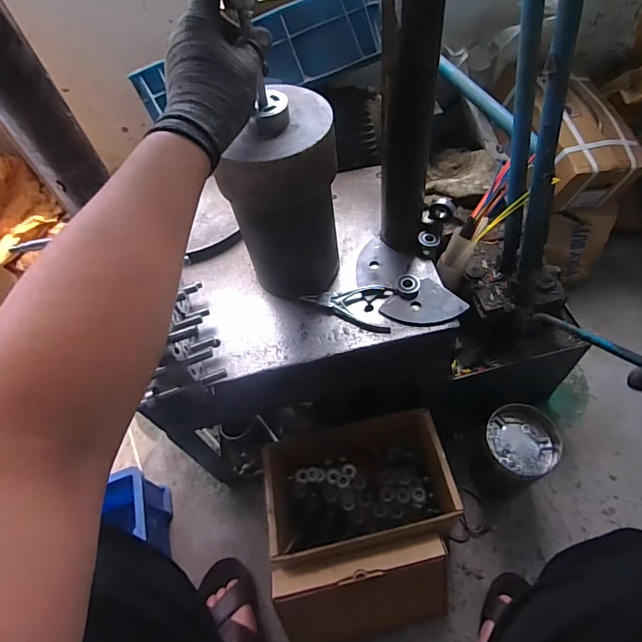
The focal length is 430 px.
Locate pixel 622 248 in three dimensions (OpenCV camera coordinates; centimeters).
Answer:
(90.7, -21.8, 120.8)

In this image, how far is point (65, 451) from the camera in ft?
0.784

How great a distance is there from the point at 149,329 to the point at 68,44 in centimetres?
99.7

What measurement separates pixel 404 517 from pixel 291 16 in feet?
3.028

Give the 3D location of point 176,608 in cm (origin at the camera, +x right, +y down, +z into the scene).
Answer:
(-15.5, 31.7, 50.2)

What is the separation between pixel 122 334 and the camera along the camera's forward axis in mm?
269

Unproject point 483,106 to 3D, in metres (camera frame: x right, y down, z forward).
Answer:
(0.277, -0.362, 0.692)

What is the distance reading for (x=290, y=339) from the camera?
62.2 cm

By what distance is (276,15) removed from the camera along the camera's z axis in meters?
0.689

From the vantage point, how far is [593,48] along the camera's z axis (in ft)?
3.696

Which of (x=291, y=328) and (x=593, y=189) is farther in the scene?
(x=593, y=189)

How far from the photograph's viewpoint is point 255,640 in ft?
2.626

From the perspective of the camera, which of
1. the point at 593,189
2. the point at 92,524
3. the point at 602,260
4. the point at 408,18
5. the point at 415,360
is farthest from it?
the point at 602,260

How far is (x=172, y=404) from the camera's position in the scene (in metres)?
0.666

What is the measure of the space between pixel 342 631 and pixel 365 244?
0.696m

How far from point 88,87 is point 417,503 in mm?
1175

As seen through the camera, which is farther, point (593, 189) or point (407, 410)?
point (593, 189)

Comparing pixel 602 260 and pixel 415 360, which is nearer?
pixel 415 360

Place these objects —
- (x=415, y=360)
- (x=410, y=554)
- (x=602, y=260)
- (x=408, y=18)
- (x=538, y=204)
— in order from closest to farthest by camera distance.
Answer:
(x=408, y=18)
(x=538, y=204)
(x=410, y=554)
(x=415, y=360)
(x=602, y=260)

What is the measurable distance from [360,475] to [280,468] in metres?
0.168

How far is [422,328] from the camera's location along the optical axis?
0.604 meters

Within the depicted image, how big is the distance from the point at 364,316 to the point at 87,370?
42.4 centimetres

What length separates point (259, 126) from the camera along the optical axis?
1.518ft
